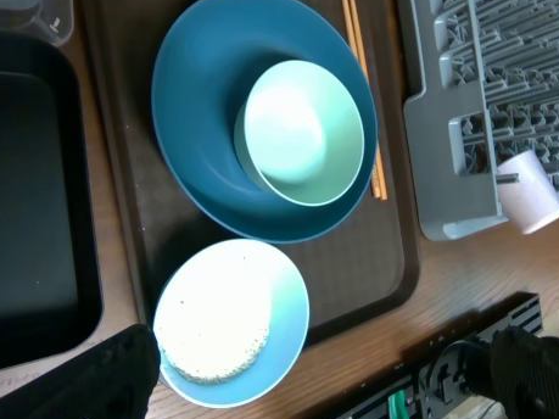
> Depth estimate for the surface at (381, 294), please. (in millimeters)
422 millimeters.
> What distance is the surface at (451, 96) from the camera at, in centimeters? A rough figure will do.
40 centimeters.
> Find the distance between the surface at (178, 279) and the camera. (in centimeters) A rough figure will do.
28 centimeters.
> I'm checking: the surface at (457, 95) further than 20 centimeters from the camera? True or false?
True.
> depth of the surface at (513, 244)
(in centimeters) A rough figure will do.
56 centimeters.
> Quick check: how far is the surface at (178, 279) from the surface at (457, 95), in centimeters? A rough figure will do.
33 centimeters.
